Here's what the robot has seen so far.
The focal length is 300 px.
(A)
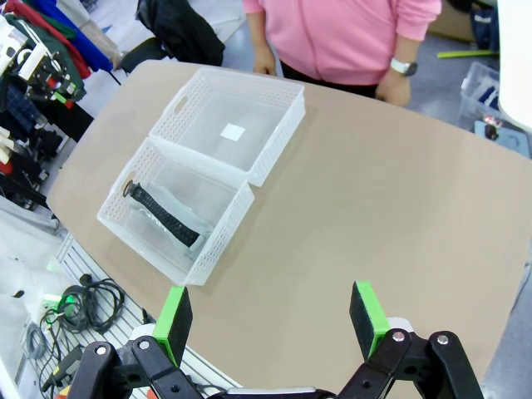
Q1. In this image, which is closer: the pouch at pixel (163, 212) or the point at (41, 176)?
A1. The pouch at pixel (163, 212).

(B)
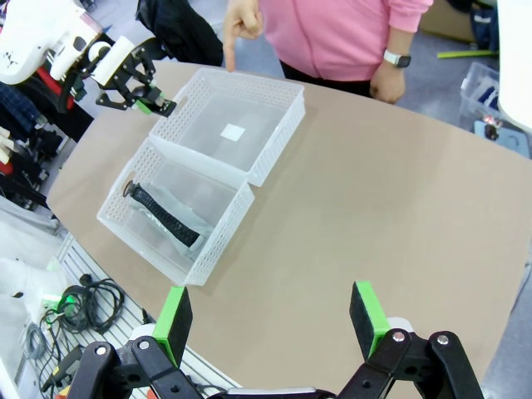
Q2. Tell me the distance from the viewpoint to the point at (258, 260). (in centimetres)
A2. About 52 cm.

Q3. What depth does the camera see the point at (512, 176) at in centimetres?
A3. About 43 cm.

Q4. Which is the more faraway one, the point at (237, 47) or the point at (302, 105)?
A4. The point at (237, 47).

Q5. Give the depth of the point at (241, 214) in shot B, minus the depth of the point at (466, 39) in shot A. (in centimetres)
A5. -106 cm.

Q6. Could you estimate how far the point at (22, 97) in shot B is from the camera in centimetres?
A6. About 125 cm.

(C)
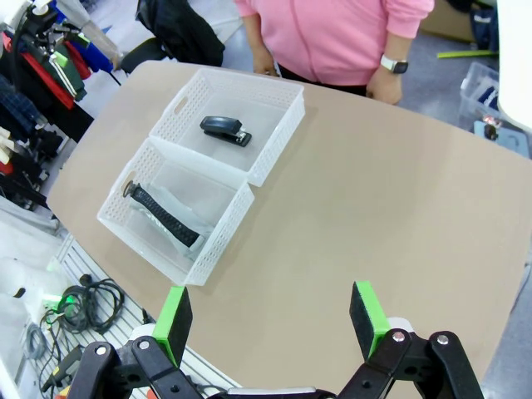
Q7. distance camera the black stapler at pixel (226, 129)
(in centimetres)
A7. About 61 cm.

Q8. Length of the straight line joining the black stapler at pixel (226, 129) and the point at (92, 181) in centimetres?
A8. About 44 cm.

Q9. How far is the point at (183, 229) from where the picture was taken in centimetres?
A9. About 49 cm.

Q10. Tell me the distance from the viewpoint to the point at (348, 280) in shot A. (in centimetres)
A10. About 46 cm.

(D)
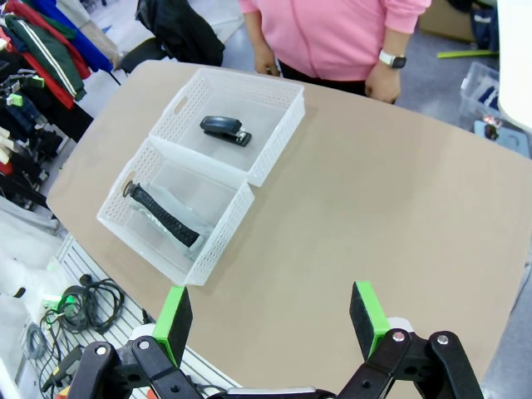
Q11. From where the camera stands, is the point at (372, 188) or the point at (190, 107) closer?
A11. The point at (372, 188).

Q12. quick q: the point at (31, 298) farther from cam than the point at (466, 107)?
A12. No.

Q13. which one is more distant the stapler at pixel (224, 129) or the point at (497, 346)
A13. The stapler at pixel (224, 129).

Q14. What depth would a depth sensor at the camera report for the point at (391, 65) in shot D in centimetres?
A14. About 61 cm.

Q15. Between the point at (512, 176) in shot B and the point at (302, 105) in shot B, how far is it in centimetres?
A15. About 44 cm.

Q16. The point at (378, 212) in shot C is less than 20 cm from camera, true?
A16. No.

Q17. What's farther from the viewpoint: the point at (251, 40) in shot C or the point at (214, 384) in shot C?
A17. The point at (251, 40) in shot C.

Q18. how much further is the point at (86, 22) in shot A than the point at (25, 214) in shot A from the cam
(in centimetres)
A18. About 61 cm.

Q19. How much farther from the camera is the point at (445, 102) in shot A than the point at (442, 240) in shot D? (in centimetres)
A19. 109 cm.

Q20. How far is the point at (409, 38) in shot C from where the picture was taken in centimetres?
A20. About 54 cm.

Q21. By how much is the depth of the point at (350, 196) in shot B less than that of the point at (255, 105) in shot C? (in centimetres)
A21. 15 cm.

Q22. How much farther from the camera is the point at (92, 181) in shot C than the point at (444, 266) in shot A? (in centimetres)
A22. 33 cm.

